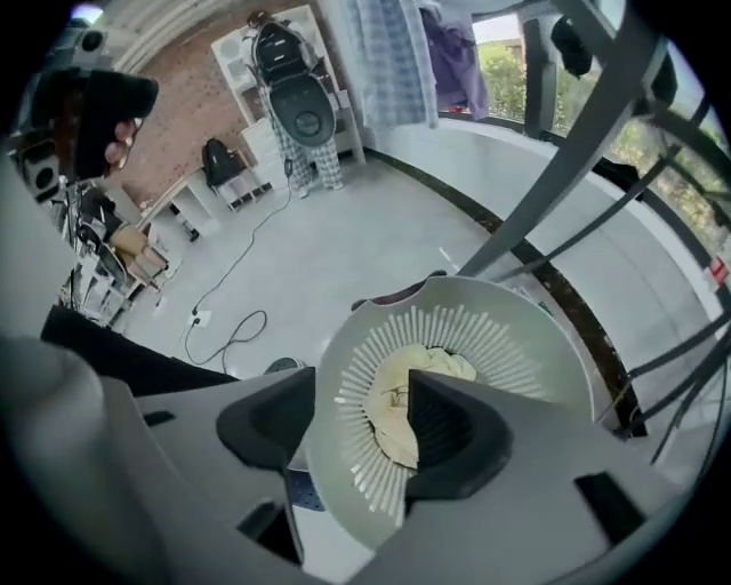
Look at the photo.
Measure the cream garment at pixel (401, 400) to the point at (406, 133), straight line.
approx. 139.0 cm
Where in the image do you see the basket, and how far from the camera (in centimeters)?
(457, 330), 31.1 cm
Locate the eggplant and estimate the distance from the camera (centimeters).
eggplant not found
